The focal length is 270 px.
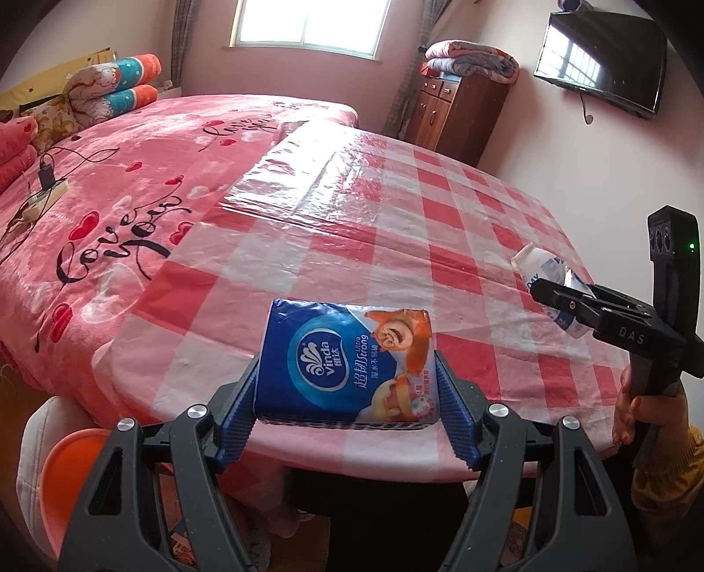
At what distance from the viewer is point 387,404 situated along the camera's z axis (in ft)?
0.311

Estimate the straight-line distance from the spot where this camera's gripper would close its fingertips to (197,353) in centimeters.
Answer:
9.7

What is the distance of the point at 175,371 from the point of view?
136mm

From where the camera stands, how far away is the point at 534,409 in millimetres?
166

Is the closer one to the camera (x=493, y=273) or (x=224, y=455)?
(x=224, y=455)

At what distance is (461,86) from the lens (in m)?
1.098

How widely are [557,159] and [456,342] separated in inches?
43.91

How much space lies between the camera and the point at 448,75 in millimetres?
1249

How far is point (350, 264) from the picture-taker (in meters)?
0.231

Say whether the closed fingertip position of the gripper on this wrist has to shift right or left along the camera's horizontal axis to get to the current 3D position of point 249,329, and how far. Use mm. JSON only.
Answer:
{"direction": "left", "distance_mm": 65}

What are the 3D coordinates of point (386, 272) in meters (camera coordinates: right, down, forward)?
(0.033, -0.013, 0.232)

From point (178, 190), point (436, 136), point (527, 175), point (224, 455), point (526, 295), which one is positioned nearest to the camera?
point (224, 455)

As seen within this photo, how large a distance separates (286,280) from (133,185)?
1.790 ft

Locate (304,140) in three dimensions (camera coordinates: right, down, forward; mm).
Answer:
(-75, -254, 414)

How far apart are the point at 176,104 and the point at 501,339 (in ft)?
6.116

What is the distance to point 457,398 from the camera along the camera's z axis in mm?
83

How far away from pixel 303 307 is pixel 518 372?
19.0cm

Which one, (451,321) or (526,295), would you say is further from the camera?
(526,295)

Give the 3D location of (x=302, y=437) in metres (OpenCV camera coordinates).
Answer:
(-0.025, 0.082, 0.130)

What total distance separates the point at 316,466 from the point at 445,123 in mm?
1689

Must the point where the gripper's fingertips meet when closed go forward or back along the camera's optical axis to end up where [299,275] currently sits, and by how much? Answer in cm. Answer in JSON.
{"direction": "forward", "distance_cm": 7.9}

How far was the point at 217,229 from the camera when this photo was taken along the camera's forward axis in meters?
0.225

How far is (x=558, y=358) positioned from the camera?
20.6cm

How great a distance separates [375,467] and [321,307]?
0.095 metres

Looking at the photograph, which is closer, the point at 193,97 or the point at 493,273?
the point at 493,273

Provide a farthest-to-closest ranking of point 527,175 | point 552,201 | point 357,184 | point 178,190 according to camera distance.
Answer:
point 527,175, point 552,201, point 178,190, point 357,184

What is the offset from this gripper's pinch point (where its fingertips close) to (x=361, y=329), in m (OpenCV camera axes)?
(0.006, -0.017, -0.018)
